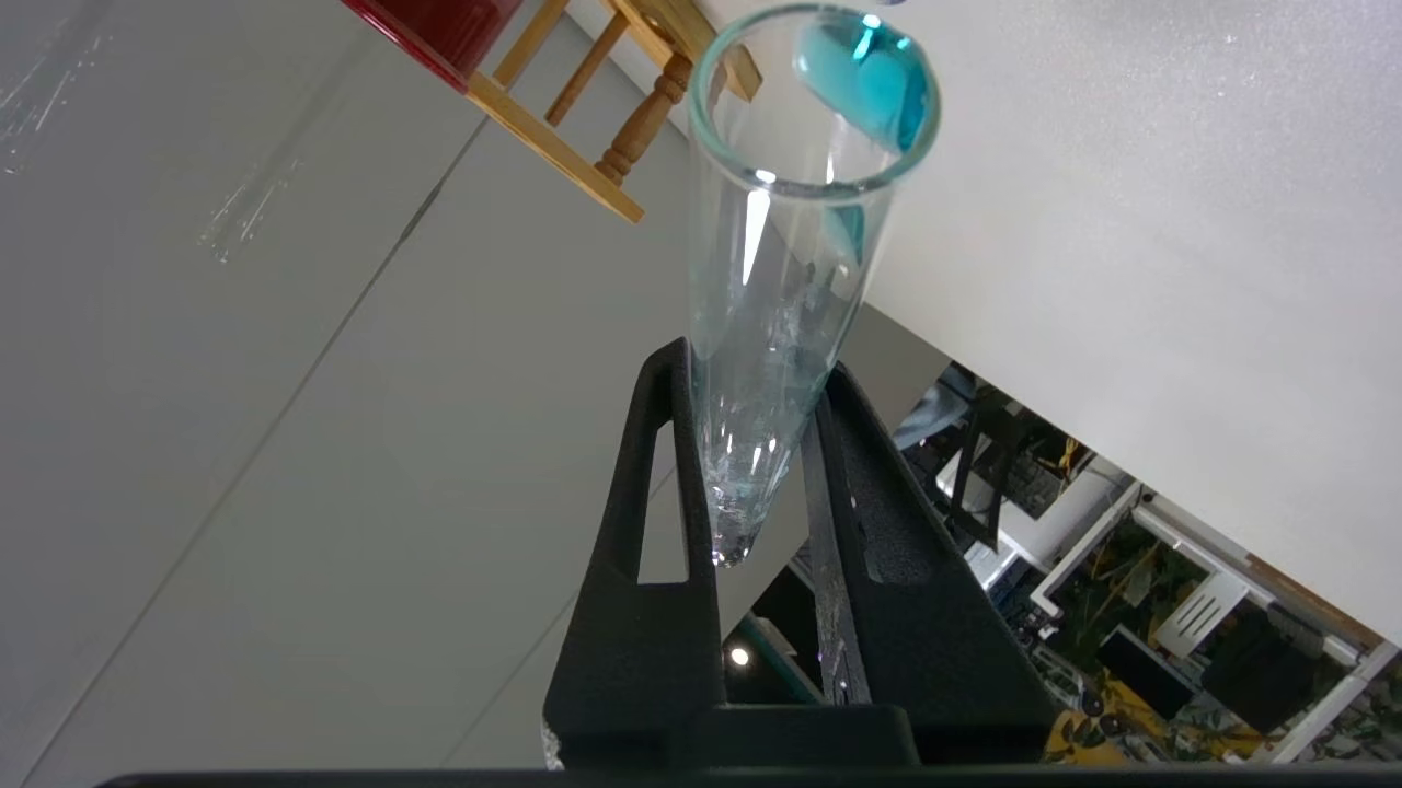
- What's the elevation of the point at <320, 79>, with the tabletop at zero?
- The point at <320, 79> is 13.2 centimeters above the tabletop.
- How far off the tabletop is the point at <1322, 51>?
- The point at <1322, 51> is 0.0 centimeters above the tabletop.
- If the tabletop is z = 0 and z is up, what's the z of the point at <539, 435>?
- Relative to the tabletop, the height of the point at <539, 435> is 29.3 centimeters.
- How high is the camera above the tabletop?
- The camera is 9.2 centimeters above the tabletop.
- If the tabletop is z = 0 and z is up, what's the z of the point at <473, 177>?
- Measured up from the tabletop, the point at <473, 177> is at 12.8 centimeters.
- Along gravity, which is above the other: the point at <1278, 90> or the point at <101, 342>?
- The one that's higher is the point at <101, 342>.
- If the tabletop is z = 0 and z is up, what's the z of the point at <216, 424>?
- The point at <216, 424> is 37.7 centimeters above the tabletop.
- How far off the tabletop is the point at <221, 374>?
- Measured up from the tabletop, the point at <221, 374> is at 33.9 centimeters.
